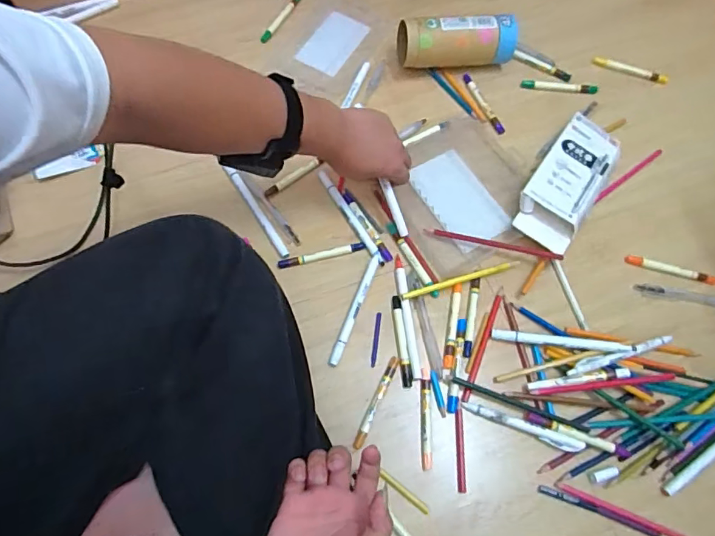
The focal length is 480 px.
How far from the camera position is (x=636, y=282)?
59.6 cm

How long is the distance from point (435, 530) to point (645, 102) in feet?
2.10

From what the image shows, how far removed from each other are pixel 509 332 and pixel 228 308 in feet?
1.08

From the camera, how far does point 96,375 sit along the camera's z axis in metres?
0.36

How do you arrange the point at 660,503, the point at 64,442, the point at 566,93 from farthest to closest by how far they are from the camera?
the point at 566,93 → the point at 660,503 → the point at 64,442

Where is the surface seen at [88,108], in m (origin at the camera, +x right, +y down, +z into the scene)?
(-0.167, -0.098, 0.298)

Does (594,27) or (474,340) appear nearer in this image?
(474,340)

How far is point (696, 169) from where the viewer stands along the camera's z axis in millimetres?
663

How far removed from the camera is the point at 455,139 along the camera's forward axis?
0.67m

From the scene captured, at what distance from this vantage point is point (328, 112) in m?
0.50

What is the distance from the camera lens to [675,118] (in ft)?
2.29

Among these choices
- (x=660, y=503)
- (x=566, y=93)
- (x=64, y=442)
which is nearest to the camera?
(x=64, y=442)

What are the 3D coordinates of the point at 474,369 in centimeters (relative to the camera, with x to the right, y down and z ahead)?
(13.3, 11.7, 54.4)

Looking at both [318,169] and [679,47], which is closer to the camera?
[318,169]

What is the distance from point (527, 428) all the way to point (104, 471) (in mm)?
412

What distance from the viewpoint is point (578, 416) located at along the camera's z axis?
0.53 meters

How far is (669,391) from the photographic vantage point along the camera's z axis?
1.783ft

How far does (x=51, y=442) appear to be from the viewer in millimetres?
353

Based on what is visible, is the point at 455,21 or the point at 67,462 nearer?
the point at 67,462

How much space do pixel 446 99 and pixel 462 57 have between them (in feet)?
0.20

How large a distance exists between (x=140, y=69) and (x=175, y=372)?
0.23 m

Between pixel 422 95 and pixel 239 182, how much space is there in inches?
11.26

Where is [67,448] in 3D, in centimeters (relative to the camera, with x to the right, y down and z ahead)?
(-22.6, 14.1, 35.8)
